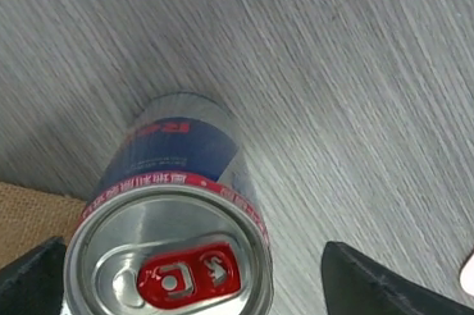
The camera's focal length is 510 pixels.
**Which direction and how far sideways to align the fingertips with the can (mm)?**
Left by 7 mm

